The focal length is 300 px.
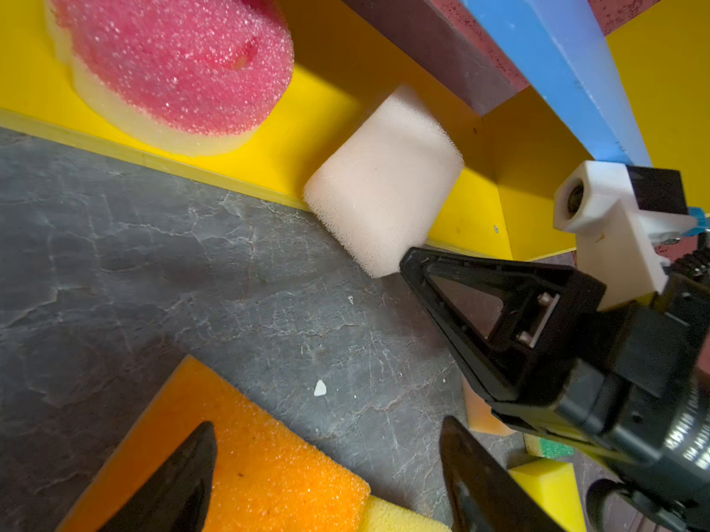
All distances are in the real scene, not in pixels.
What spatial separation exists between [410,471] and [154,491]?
0.187 metres

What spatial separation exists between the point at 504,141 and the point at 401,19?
0.628 ft

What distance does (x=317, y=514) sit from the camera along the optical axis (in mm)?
138

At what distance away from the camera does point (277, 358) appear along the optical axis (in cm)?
16.4

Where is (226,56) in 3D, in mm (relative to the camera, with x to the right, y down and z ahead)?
(-58, -88, 129)

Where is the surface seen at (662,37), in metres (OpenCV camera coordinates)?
(0.291, -0.204, 0.313)

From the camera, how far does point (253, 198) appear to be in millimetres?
178

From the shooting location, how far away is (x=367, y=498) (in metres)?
0.158

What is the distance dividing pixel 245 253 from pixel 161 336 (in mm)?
58

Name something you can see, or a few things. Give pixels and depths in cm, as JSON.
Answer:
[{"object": "off-white sponge", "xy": [385, 180], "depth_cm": 18.8}, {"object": "orange sponge", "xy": [265, 460], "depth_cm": 12.8}, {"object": "round red-pink sponge", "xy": [177, 69], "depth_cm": 11.2}]

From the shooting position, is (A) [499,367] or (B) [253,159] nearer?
(A) [499,367]

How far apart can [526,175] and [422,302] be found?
0.296 m

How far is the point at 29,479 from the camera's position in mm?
93

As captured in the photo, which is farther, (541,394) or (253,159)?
(253,159)

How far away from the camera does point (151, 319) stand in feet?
0.420

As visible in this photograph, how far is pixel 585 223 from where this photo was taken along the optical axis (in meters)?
0.177

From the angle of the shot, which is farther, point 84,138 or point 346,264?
point 346,264

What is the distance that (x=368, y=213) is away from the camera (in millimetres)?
177
